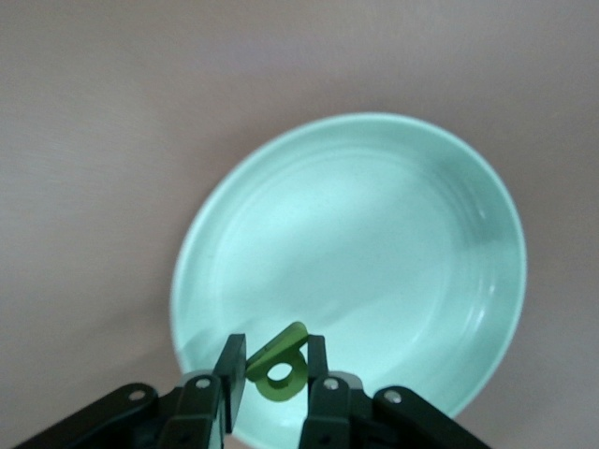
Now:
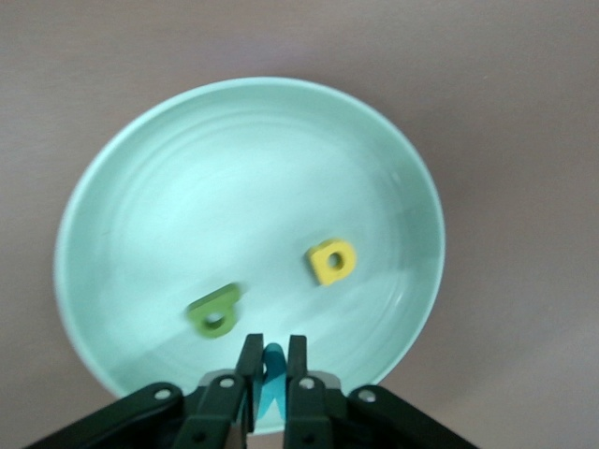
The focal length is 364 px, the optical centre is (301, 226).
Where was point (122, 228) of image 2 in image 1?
[225, 252]
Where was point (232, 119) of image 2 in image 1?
[333, 150]
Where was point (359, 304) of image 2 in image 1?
[436, 330]
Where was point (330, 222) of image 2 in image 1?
[413, 248]
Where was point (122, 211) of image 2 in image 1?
[227, 236]
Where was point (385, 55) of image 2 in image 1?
[466, 93]
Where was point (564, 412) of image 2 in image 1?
out of view
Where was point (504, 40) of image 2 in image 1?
[573, 79]
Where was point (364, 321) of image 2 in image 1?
[441, 347]
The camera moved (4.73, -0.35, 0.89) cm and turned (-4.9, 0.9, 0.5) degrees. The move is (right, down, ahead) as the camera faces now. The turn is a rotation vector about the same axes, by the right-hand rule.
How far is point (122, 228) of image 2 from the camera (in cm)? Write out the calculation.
Same point in image 1: (225, 252)
Lens distortion: small
With the camera's turn undone = (225, 252) rotated by (4.9, -0.9, -0.5) degrees = (219, 222)
Shift in x = 219 − 122 = 97 px
Pixels from centre = 219 − 301 = -82 px
Depth = (focal length × move right − pixels from centre × move ahead) ÷ shift = (364 × 4.73 − (-82) × 0.89) ÷ 97 = (1721.72 − (-72.98)) ÷ 97 = 1794.7 ÷ 97 = 18.5 cm
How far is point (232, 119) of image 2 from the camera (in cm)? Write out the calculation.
Same point in image 1: (333, 150)
Lens distortion: small
With the camera's turn undone = (333, 150) rotated by (4.9, -0.9, -0.5) degrees = (327, 117)
Shift in x = 327 − 232 = 95 px
Pixels from centre = 327 − 301 = 26 px
Depth = (focal length × move right − pixels from centre × move ahead) ÷ shift = (364 × 4.73 − 26 × 0.89) ÷ 95 = (1721.72 − 23.14) ÷ 95 = 1698.58 ÷ 95 = 17.9 cm
